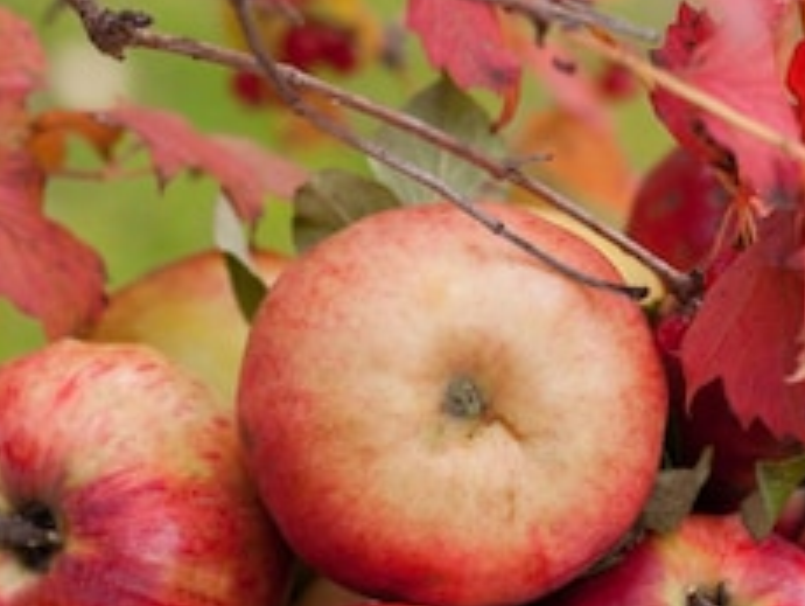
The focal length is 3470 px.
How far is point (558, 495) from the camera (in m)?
0.665
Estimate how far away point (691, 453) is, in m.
0.714
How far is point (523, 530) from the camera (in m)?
0.666
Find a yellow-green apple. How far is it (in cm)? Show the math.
Pixel: (453, 404)
Edge pixels: (239, 380), (659, 432)
Apparent size = √((659 − 239)² + (432 − 380)²) = 423 px
True size ≈ 8.1 cm
Distance = focal length × true size ÷ apparent size = 3470 × 8.1 ÷ 423 = 66.4 cm
